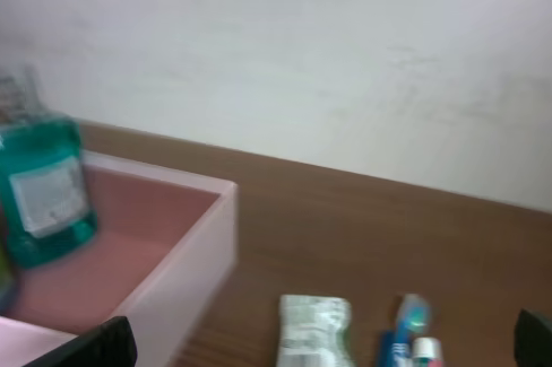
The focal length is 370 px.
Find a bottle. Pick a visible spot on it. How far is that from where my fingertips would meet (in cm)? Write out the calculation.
Where the fingertips would meet: at (310, 336), depth ≈ 9.5 cm
Bottle: at (28, 145), depth ≈ 29.5 cm
Forward = object depth − fingertip depth = 29.5 − 9.5 = 20.0 cm
Right of the fingertips ≈ -22.9 cm
Down from the fingertips ≈ -8.1 cm
Straight-line distance = √(forward² + right² + down²) = √(20.0² + (-22.9)² + (-8.1)²) = 31.5 cm
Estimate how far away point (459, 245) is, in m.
0.473
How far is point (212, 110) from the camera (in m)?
0.633
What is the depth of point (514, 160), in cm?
57.5
